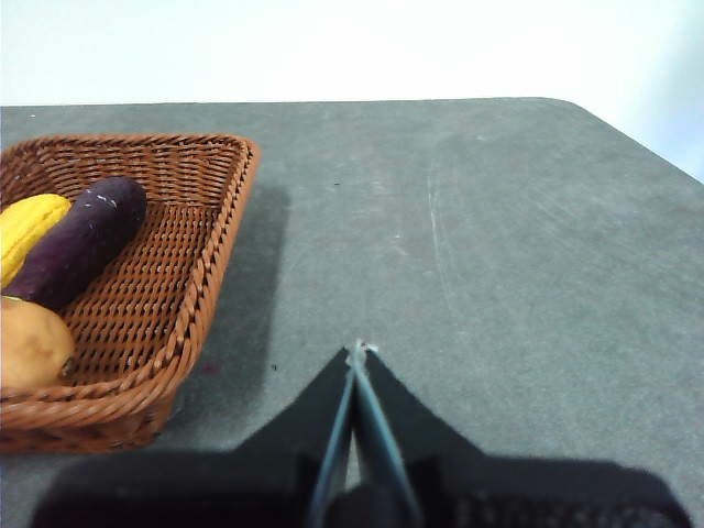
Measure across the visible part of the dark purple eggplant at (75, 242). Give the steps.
Physical size: about 3.9 cm
Edge pixels: (56, 225), (103, 268)
Apparent size = sqrt((103 - 56)^2 + (268 - 225)^2) = 64 px
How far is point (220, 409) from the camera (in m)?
0.27
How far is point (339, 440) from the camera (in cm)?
9.3
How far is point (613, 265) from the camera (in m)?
0.39
